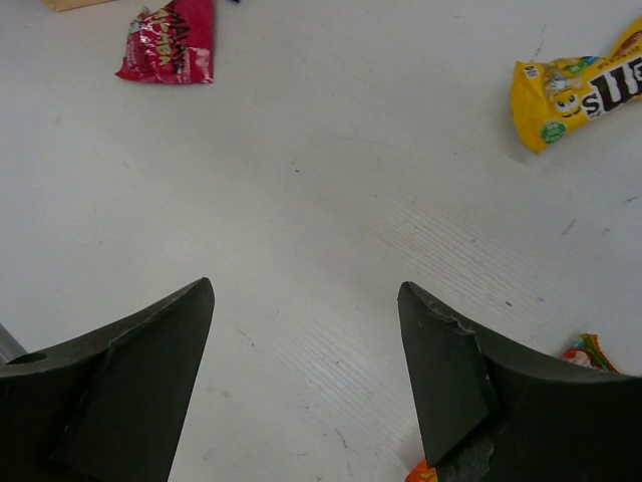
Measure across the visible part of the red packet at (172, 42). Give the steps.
Real span ≈ 8.5 cm
Endpoints: (127, 42), (214, 42)
Span in the image = 214 - 127 = 87 px
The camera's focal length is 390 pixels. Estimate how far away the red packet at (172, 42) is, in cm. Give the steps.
Distance = focal length · real span / span in the image = 390 · 8.5 / 87 = 38.1 cm
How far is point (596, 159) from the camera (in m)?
0.278
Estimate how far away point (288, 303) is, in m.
0.324
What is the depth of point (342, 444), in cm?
30.0
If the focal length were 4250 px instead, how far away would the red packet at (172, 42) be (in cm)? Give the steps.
Distance = focal length · real span / span in the image = 4250 · 8.5 / 87 = 415.2 cm
